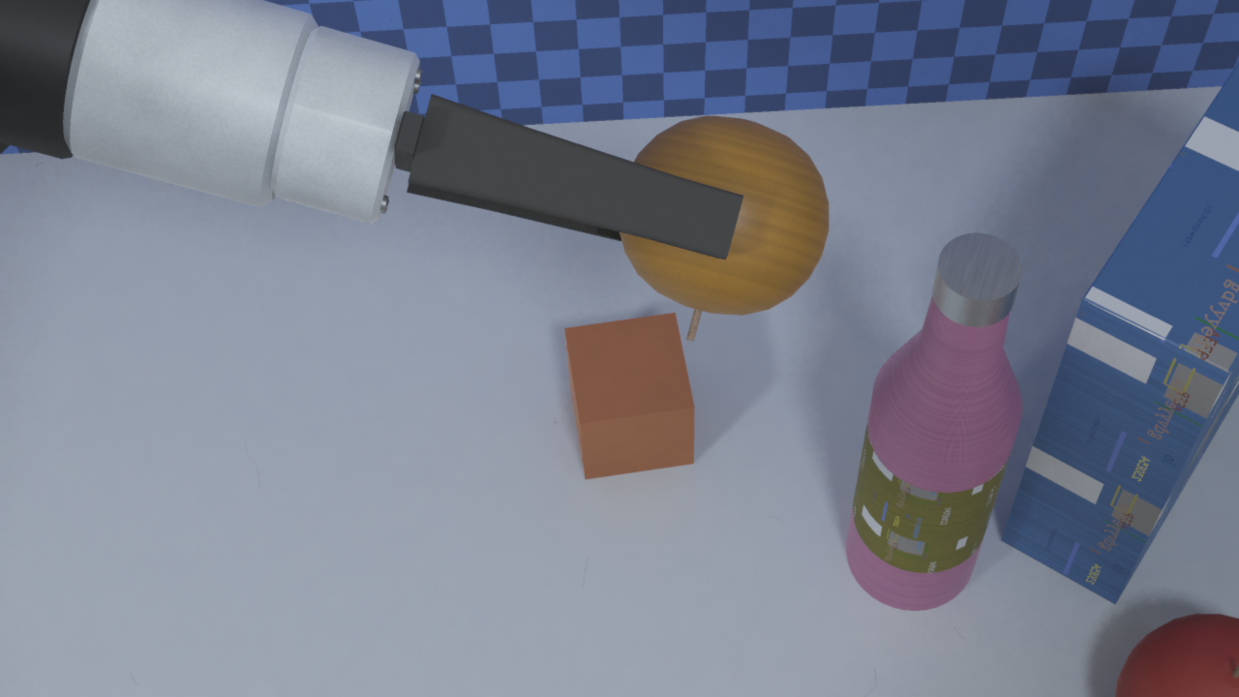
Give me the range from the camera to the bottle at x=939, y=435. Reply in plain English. The range from the camera to the bottle at x=939, y=435 is 69.8 centimeters.
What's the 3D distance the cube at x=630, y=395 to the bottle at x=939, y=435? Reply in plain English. Taking depth into account, the cube at x=630, y=395 and the bottle at x=939, y=435 are 17.6 centimeters apart.
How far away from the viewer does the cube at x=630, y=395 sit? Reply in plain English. The cube at x=630, y=395 has a depth from the camera of 82.7 centimeters.
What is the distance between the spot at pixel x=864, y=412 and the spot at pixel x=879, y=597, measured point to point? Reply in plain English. Straight-line distance, the spot at pixel x=864, y=412 to the spot at pixel x=879, y=597: 10.1 centimeters.
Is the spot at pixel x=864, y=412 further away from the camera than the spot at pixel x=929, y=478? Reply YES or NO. YES
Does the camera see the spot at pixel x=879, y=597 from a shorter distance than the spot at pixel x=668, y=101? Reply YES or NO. YES
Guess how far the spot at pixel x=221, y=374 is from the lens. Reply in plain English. The distance between the lens and the spot at pixel x=221, y=374 is 90.3 centimeters.
